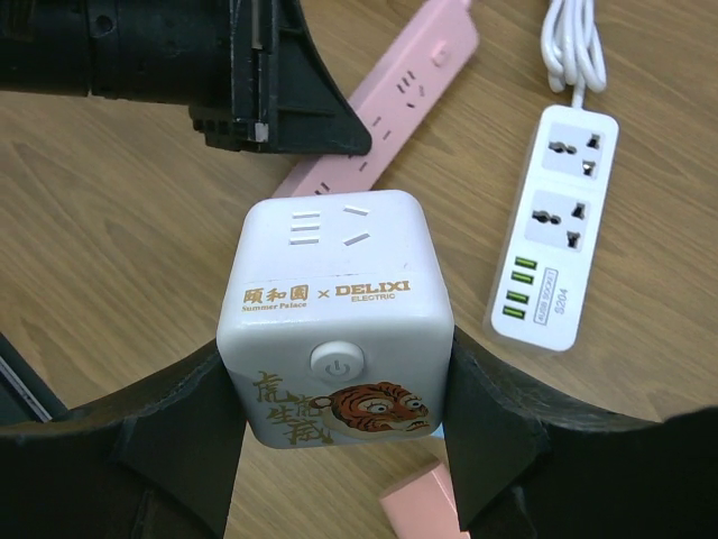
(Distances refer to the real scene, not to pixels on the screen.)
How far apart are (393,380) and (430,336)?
0.057ft

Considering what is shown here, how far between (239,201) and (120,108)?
0.458 feet

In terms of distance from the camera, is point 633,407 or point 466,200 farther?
point 466,200

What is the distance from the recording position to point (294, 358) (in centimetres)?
10.3

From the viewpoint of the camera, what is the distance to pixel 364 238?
119mm

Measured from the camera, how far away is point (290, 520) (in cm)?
26.6

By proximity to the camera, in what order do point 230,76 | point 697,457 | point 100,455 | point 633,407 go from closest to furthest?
point 697,457 → point 100,455 → point 230,76 → point 633,407

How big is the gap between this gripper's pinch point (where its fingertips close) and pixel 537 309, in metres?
0.150

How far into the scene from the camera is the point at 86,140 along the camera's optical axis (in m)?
0.355

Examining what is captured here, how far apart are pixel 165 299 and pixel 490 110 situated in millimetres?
271

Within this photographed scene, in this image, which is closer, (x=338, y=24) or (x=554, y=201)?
(x=554, y=201)

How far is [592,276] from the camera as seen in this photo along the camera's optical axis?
0.286 meters

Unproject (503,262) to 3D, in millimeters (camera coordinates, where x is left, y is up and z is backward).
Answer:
(-88, 7, -275)

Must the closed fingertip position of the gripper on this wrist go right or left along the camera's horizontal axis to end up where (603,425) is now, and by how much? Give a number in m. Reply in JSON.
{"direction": "right", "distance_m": 0.040}

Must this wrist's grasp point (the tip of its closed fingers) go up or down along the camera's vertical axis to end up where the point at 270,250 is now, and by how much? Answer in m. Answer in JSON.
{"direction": "up", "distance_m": 0.025}

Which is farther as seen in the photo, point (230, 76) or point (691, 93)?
point (691, 93)

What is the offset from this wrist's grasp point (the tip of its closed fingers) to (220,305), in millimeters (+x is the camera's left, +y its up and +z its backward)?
(92, -4, -157)

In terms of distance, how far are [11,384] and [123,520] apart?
31.8 centimetres

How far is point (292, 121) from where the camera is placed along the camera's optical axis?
24.3cm

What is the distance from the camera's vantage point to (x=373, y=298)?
103mm

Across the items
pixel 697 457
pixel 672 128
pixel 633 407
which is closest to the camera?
pixel 697 457

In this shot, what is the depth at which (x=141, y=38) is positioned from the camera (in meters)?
0.186

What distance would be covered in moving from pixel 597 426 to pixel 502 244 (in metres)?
0.247

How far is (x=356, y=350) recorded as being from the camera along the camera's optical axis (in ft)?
0.331

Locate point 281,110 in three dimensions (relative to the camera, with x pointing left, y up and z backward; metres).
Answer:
(0.043, 0.086, -0.235)

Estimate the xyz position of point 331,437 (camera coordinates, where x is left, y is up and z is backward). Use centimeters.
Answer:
(0.9, -4.8, -13.0)

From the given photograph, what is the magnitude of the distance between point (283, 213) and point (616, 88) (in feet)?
1.003
